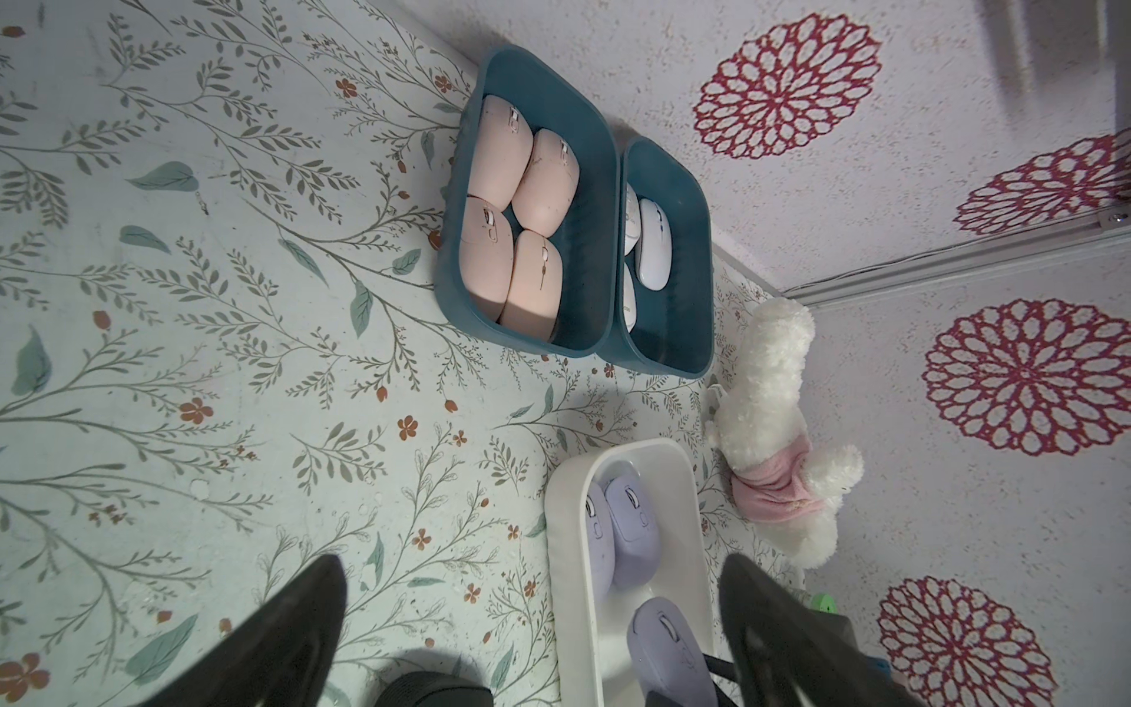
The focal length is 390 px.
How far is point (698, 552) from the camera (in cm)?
43.2
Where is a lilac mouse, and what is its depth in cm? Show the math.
Position in the image: (669, 664)
Opposite edges: (634, 670), (698, 647)
Span in the image = √((698 - 634)² + (670 - 647)²) = 68 px
Actual span ≈ 5.4 cm
Depth = focal length × actual span / span in the image = 390 × 5.4 / 68 = 31.0 cm
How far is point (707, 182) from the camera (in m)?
0.568
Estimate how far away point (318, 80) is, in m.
0.305
